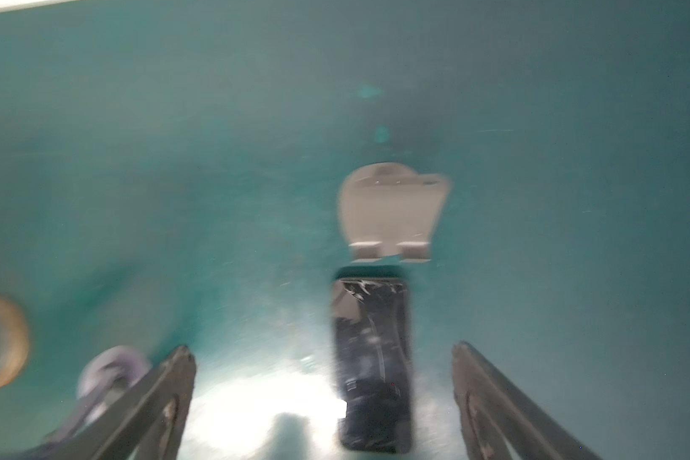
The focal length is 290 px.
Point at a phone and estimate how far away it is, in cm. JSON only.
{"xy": [369, 302], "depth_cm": 27.0}
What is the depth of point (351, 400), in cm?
26.7
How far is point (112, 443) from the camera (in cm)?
5.8
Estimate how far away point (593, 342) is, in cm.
24.6
